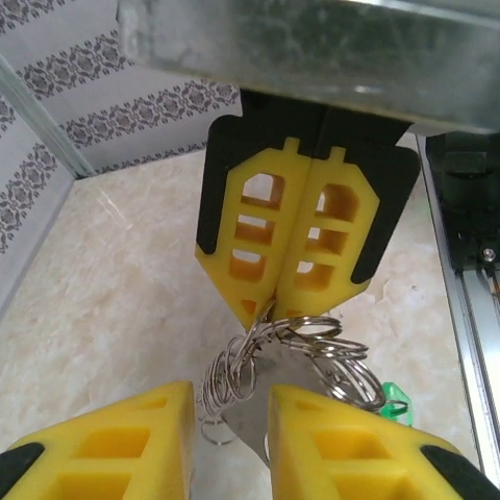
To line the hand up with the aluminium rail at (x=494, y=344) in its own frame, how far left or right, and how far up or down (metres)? 0.255 m to the right, then 0.179 m down
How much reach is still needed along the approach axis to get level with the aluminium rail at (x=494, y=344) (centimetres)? 24.7 cm
